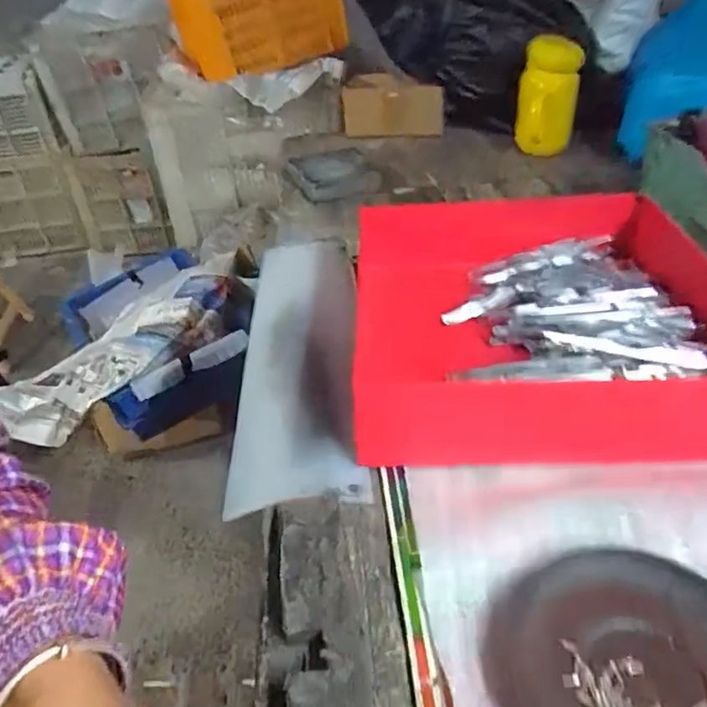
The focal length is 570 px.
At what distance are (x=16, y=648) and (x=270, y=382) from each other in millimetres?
277

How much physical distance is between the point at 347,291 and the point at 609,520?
0.309m

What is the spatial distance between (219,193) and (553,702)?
1.248 m

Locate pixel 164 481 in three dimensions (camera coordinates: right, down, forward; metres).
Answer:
(-0.382, 0.259, 1.148)

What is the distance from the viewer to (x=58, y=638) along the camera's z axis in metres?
0.211

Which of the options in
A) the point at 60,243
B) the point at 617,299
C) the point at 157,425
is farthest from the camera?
the point at 60,243

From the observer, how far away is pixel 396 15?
935 millimetres

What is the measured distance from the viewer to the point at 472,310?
1.580 ft

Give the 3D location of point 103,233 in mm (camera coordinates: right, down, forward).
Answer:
(-837, -402, 1897)

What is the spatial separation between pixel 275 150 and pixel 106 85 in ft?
2.655

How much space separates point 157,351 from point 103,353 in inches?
3.35

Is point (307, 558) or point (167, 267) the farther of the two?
point (167, 267)

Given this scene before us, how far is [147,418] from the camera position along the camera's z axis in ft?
3.257

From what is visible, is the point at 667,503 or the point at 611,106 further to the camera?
the point at 611,106

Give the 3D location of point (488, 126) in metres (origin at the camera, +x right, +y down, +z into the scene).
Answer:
(0.210, -0.353, 0.880)

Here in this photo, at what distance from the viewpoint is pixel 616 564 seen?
0.287 meters

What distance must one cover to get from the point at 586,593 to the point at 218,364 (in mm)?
809

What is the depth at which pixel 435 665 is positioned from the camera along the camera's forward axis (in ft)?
0.881

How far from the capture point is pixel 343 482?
1.159 ft

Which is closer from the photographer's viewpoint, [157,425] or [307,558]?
[307,558]

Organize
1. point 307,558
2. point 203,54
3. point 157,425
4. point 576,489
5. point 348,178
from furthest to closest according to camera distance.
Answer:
1. point 203,54
2. point 157,425
3. point 348,178
4. point 576,489
5. point 307,558

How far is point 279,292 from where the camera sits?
0.553 metres

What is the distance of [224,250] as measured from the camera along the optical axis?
118.3 centimetres
